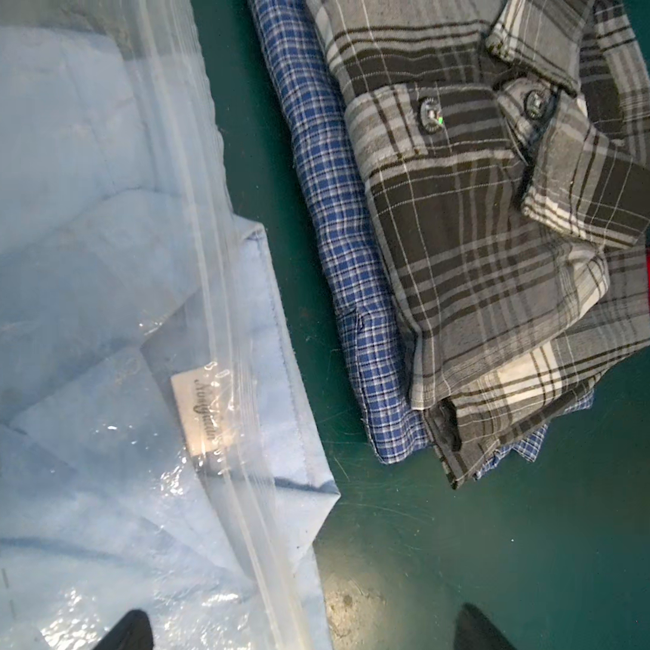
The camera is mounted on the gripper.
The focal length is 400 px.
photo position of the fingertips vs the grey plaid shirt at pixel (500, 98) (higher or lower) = Lower.
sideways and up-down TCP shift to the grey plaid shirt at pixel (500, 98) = Right by 10 cm, then up by 11 cm.
